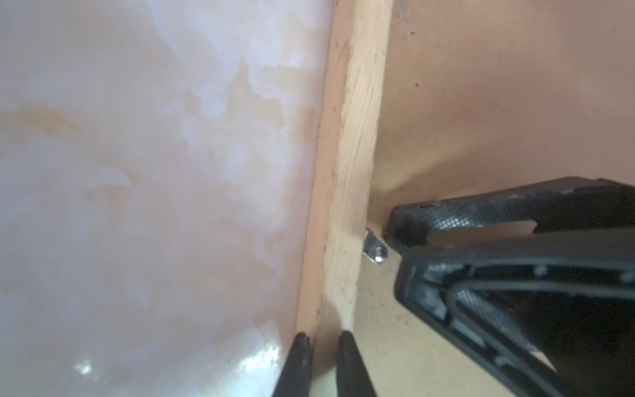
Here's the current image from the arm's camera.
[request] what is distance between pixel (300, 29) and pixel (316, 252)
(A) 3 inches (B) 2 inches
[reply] (A) 3 inches
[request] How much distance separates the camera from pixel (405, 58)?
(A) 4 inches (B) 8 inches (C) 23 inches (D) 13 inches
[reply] (A) 4 inches
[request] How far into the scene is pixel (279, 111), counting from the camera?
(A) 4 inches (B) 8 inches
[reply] (A) 4 inches
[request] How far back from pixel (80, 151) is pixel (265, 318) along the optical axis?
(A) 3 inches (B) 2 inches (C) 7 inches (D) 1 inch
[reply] (D) 1 inch
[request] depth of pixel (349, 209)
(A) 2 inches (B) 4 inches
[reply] (B) 4 inches
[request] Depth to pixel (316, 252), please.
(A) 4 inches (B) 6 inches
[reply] (A) 4 inches
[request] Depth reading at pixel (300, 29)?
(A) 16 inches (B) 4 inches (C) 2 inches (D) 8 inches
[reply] (B) 4 inches
